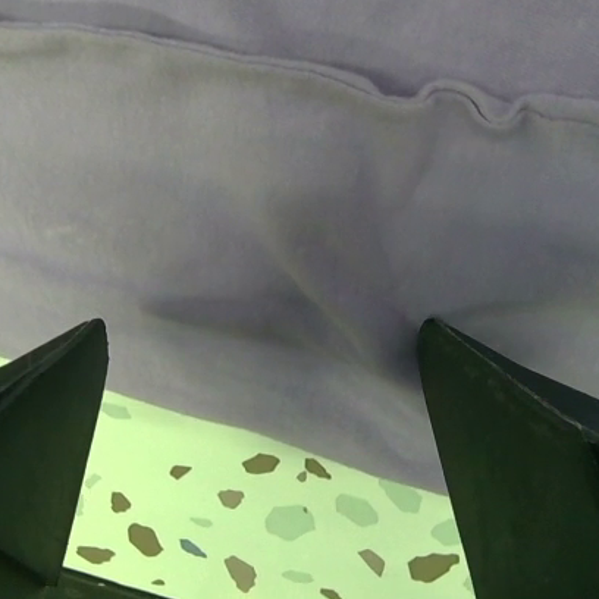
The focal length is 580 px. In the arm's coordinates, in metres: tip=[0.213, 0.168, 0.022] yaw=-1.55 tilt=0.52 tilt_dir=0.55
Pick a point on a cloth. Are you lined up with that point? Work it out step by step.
Cloth: pixel (263, 219)
Where the gripper would land: (276, 307)
Gap right in the image ≈ -0.003 m
Gap up in the image ≈ 0.026 m
Image right, in the arm's axes = (cos(yaw), sin(yaw)) = (cos(-1.55), sin(-1.55)) = (0.021, -1.000)
Image up, in the arm's axes = (-sin(yaw), cos(yaw)) = (1.000, 0.021)
Move = gap right * image right + gap up * image up = -0.003 * (0.021, -1.000) + 0.026 * (1.000, 0.021) = (0.026, 0.004) m
Goal = tip + move = (0.213, 0.168) + (0.026, 0.004) = (0.239, 0.172) m
Distance to move = sqrt(0.026^2 + 0.004^2) = 0.026 m
Lined up (within 0.02 m)? 0.026 >= 0.02, so no
